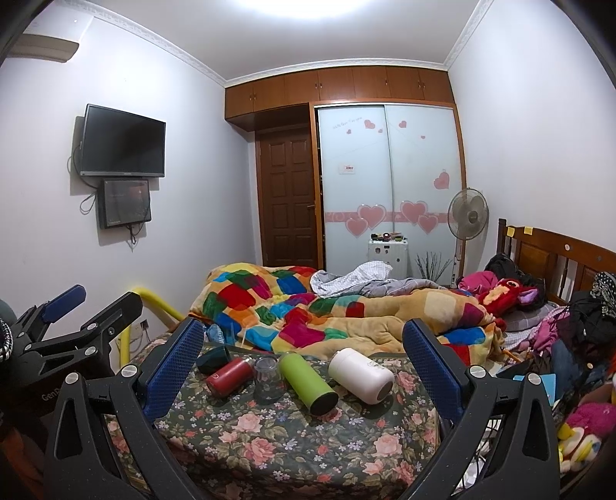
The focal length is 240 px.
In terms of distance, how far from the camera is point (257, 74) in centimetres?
209.0

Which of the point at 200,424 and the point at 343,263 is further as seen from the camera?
the point at 343,263

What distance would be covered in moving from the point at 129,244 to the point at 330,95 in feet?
7.323

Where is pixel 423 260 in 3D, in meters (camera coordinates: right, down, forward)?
(1.220, 0.061, 2.150)

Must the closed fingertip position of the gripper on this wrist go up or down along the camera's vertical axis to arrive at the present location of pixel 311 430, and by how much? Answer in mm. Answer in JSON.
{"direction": "down", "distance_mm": 299}

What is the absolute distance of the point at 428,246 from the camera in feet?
6.965

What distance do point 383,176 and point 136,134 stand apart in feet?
6.963

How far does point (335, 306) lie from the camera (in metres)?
1.015

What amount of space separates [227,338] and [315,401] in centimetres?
56.2

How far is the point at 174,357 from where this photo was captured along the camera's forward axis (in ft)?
0.282

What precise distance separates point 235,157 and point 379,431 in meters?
2.908

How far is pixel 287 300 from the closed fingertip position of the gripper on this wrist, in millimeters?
1061

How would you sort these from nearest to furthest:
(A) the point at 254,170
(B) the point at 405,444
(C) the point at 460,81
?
1. (B) the point at 405,444
2. (C) the point at 460,81
3. (A) the point at 254,170

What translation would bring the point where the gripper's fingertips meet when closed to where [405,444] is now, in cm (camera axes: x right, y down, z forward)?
(18.9, 30.6, 16.5)

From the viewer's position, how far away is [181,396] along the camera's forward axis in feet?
1.466

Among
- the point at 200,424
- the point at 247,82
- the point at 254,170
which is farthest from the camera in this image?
the point at 254,170

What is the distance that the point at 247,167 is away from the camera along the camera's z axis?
9.755ft

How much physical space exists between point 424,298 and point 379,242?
1.229 metres

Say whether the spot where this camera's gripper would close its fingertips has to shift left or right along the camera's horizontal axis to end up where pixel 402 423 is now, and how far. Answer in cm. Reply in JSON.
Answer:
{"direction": "right", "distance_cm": 19.7}

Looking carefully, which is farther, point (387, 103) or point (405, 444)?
point (387, 103)

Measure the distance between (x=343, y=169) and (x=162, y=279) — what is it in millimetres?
1898

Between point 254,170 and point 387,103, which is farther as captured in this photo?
point 254,170

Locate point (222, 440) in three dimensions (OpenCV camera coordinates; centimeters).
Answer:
(-15.0, 35.8, 33.5)

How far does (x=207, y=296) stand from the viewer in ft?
3.529

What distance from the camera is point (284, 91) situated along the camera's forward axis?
2112mm

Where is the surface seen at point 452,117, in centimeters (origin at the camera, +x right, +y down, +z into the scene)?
(155.3, -139.7, 176.7)

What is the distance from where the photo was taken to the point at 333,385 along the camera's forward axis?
0.484 meters
